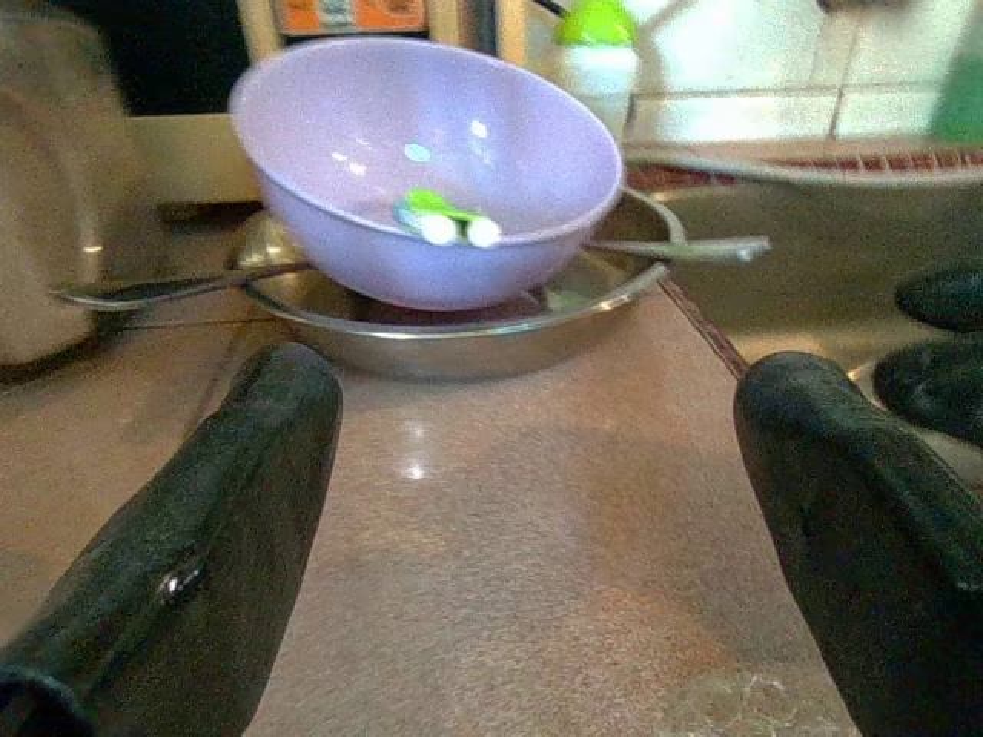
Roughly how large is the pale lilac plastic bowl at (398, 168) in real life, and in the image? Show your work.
True size: about 12.1 cm
Edge pixels: (236, 128), (600, 219)
Apparent size = sqrt((600 - 236)^2 + (219 - 128)^2) = 375 px
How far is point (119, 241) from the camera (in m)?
0.236
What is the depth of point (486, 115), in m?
0.273
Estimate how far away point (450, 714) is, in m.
0.118
